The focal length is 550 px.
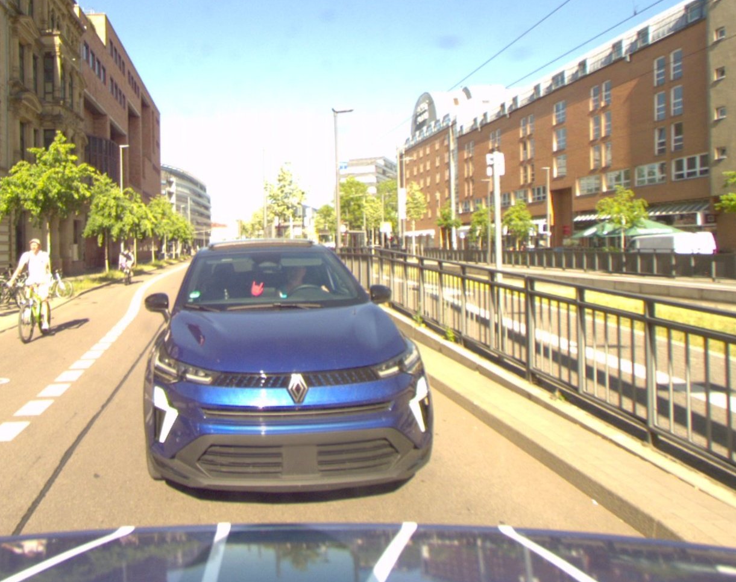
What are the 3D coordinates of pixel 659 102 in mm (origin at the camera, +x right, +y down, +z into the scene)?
(21908, -15315, 50557)

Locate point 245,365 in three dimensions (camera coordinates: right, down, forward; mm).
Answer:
(-734, 428, 3107)

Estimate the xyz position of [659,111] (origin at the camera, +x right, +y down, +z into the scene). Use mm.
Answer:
(21928, -14624, 50661)

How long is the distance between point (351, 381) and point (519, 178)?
7175 cm

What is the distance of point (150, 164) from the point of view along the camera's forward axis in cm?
6271

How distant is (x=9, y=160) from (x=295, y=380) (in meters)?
25.4

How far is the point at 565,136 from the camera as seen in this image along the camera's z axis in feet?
206

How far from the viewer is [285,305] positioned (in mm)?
5053

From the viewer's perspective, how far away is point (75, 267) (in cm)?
3089

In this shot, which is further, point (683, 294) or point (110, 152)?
point (110, 152)

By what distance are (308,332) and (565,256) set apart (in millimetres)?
23177

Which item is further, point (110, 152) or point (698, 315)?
point (110, 152)

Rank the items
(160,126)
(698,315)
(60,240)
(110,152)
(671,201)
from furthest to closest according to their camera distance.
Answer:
(160,126) → (671,201) → (110,152) → (60,240) → (698,315)

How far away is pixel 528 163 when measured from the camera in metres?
69.8

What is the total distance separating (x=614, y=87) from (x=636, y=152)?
266 inches

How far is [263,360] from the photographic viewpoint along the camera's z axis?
321 centimetres

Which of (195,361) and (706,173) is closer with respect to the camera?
(195,361)

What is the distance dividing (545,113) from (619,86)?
1159cm

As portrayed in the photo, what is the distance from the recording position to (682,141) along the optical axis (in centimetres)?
5149

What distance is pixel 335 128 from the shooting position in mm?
14340

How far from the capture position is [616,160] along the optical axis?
182ft

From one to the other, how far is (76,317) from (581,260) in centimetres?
1947

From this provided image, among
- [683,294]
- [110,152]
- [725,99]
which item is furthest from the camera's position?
[725,99]
